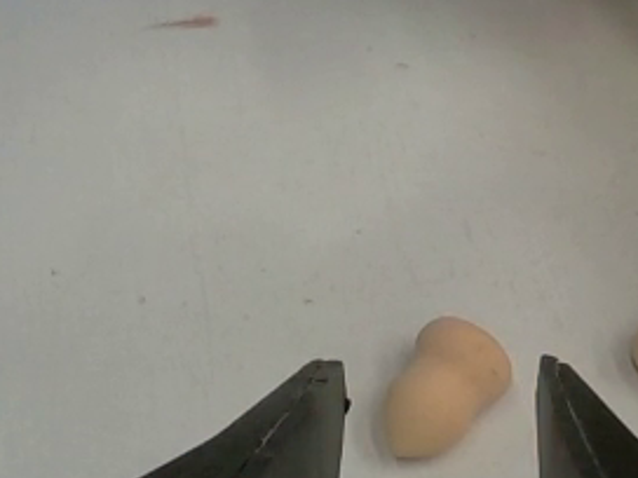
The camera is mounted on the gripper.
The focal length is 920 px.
For this image, determine the depth of the point at <184, 336>. (in centimeters)
37.6 centimetres, roughly.
Which object lies further away from the lens, the point at <618, 106> or the point at <404, 397>?
The point at <618, 106> is further.
In this image, is the point at <22, 38> over 20 centimetres away from the camera? Reply YES or NO.
YES
Where along the depth axis is the point at <413, 458>, counting from the camera? (in centimeters)
Approximately 33.6 centimetres.
